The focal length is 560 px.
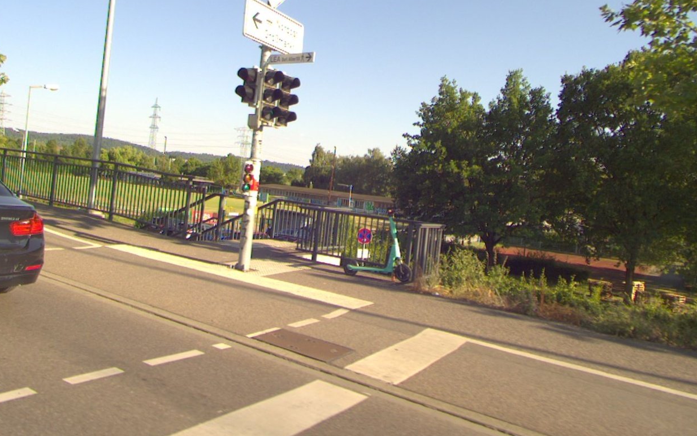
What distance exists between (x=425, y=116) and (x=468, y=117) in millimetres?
5288

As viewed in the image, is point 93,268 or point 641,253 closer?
point 93,268

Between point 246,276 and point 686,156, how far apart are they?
28975mm

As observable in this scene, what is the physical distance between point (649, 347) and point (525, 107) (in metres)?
31.7

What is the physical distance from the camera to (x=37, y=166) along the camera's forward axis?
14.4 metres

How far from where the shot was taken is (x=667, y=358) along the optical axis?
21.7 feet

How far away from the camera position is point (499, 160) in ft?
112

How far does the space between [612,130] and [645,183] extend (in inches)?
174

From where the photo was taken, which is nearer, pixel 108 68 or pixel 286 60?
pixel 286 60

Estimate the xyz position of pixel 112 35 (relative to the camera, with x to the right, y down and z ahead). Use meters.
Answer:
(-5.86, -4.36, 13.42)

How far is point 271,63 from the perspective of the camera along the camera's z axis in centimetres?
896

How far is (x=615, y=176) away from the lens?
3413cm

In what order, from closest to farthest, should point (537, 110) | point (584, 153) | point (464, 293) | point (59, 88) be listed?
point (464, 293), point (59, 88), point (584, 153), point (537, 110)

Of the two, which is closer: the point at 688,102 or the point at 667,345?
the point at 667,345

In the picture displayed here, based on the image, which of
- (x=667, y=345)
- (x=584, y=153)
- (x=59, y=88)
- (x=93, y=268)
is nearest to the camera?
(x=667, y=345)

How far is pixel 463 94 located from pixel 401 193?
8.41 meters

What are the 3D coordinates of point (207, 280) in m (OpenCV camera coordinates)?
(-2.05, 0.87, 8.01)

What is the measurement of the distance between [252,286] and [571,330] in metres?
4.32

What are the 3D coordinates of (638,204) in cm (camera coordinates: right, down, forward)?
(1496, -68, 2964)

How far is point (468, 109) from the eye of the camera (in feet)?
111

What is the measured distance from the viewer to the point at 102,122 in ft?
44.0

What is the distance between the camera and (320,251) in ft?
42.1

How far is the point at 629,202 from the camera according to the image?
111 ft
